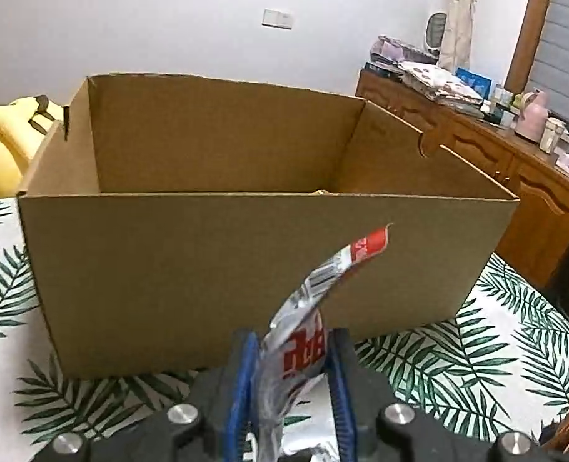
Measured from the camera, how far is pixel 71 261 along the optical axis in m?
0.147

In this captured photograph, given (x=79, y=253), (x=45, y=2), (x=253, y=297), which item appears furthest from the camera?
(x=45, y=2)

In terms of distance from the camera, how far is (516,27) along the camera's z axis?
1.550 metres

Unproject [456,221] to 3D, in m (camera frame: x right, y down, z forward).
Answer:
(0.109, -0.006, 0.226)

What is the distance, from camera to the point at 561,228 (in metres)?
1.131

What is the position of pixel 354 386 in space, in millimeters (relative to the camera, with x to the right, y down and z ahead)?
(17, 39, 89)

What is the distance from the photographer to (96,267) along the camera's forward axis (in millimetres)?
153

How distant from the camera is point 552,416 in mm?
227

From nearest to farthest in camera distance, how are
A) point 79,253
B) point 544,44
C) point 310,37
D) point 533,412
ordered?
point 79,253 → point 533,412 → point 544,44 → point 310,37

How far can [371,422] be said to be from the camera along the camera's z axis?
7.7 cm

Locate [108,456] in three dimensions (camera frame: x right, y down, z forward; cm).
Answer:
(-3.8, 4.8, 6.6)

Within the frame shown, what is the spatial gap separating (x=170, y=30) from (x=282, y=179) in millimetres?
1672

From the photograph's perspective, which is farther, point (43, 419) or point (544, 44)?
point (544, 44)

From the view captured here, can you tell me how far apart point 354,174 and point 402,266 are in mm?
225

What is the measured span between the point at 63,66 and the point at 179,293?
6.350 ft

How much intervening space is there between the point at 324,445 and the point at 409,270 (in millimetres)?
122

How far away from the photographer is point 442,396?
238mm

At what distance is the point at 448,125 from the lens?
162.8cm

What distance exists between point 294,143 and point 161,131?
0.484 feet

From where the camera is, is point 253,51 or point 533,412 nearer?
point 533,412

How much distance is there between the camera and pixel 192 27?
5.653 ft

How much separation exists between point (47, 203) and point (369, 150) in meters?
0.348

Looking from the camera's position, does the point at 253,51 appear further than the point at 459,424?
Yes
